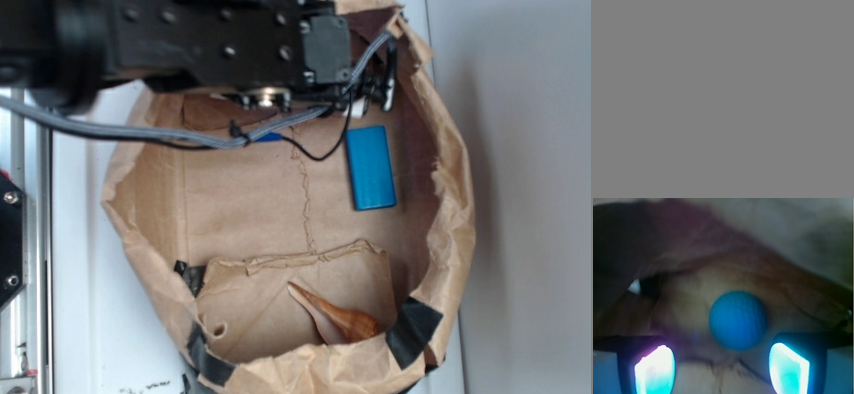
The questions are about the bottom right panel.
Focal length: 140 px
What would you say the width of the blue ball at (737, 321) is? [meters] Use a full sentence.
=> A gripper closing on the blue ball at (737, 321) needs an opening of about 0.040 m.
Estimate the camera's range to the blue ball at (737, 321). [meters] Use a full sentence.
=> From the lens, the blue ball at (737, 321) is about 0.087 m away.
